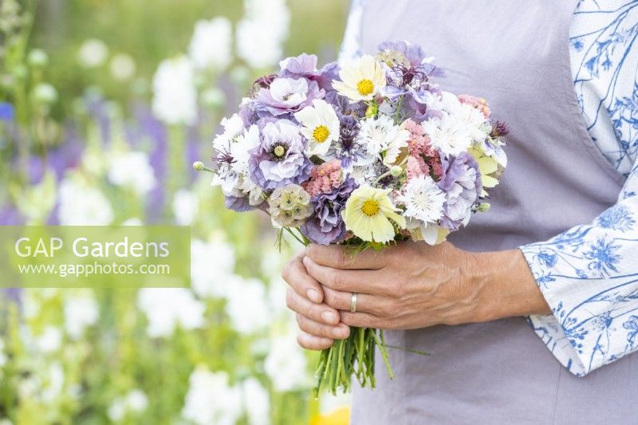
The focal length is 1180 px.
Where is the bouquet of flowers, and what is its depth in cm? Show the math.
Pixel: (359, 163)
Endpoints: (232, 209), (488, 111)
Apparent size = sqrt((488 - 232)**2 + (209 - 111)**2) = 274 px
Actual size ~ 21.5 cm
Depth = focal length * actual size / apparent size = 1180 * 21.5 / 274 = 92.6 cm
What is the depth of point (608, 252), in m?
0.971
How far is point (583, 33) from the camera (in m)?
0.979
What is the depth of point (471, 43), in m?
1.026
